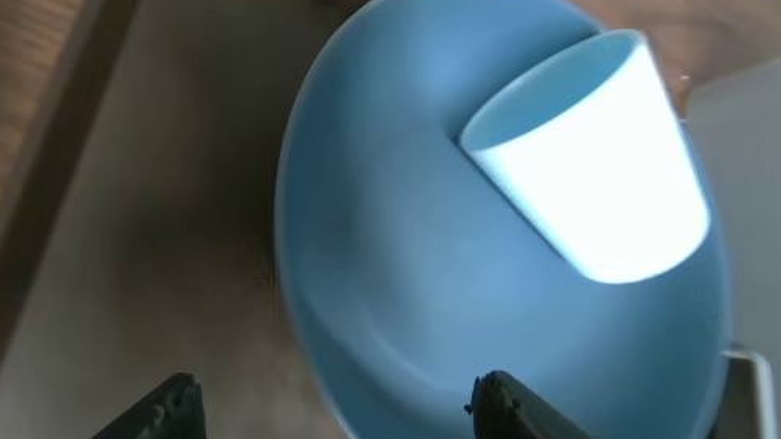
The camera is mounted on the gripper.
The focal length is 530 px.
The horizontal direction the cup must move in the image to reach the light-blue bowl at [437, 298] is left.
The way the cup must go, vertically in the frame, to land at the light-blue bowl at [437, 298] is down.
